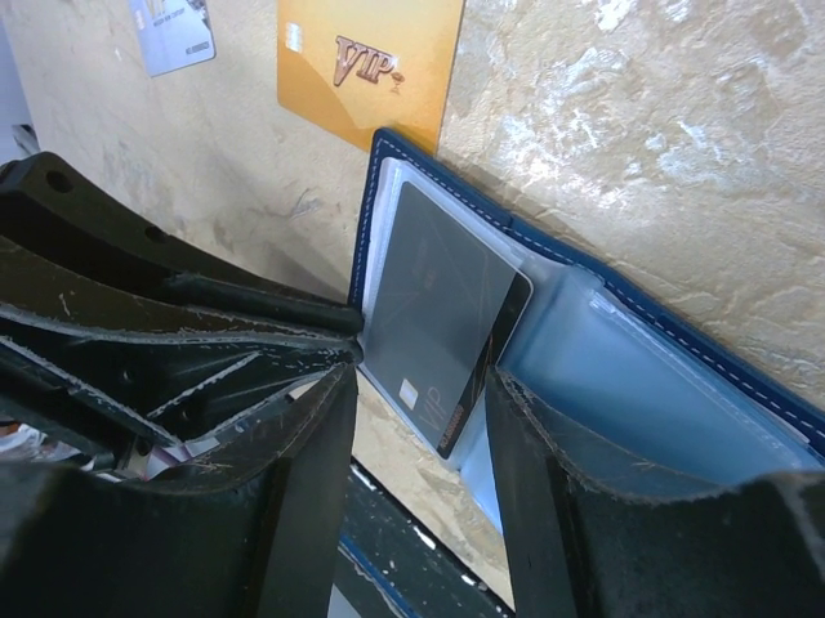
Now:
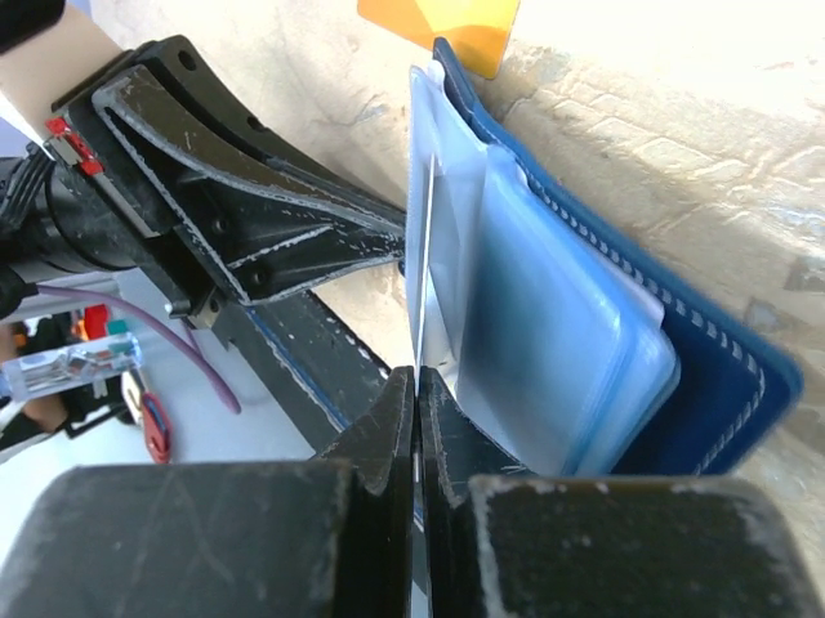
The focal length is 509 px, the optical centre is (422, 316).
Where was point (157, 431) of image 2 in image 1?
hidden
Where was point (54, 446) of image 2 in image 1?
hidden
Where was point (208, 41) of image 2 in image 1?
[136, 120]
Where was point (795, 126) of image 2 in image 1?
[768, 262]
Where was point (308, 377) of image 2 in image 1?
hidden
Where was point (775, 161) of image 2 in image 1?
[749, 297]
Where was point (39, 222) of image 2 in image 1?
out of view
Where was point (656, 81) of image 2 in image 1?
[605, 199]
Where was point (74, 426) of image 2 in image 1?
hidden
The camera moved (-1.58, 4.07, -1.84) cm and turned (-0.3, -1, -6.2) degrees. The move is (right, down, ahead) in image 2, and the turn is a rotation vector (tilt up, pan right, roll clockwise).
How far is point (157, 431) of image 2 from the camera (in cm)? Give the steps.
Match in image 1: hidden, so can't triangulate
Depth ≈ 69.9 cm
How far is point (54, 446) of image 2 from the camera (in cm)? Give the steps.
Match in image 1: hidden, so can't triangulate
Depth ≈ 256.4 cm
